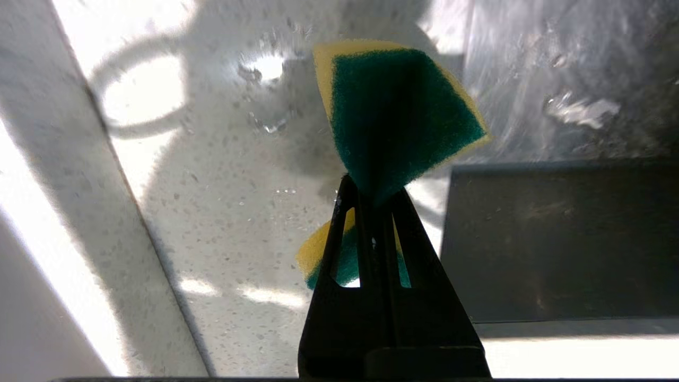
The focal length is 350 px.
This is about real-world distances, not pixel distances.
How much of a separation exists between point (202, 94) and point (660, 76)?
440mm

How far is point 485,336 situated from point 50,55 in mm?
273

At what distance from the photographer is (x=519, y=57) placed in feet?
1.109

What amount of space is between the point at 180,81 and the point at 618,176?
1.438ft

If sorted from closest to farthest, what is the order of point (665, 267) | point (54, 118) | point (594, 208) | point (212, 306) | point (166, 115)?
point (54, 118), point (166, 115), point (212, 306), point (665, 267), point (594, 208)

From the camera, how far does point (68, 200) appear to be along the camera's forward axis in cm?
13.5

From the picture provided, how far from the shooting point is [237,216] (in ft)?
0.584

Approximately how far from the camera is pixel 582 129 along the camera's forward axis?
1.221ft

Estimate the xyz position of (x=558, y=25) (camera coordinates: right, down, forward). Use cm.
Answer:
(21.4, -16.7, 32.3)

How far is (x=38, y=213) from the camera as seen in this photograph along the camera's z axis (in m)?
0.127

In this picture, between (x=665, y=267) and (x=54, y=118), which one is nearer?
(x=54, y=118)

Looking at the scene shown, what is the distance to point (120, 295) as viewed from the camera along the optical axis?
0.162 metres

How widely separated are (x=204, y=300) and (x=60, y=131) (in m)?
0.122

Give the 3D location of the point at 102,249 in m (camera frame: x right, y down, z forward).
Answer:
(-0.102, 0.021, 0.151)

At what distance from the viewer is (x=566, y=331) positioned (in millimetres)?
231

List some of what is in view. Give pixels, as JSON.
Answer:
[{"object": "green-and-yellow sponge", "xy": [395, 116]}]

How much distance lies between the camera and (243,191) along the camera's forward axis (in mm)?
170

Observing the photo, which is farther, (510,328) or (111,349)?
(510,328)
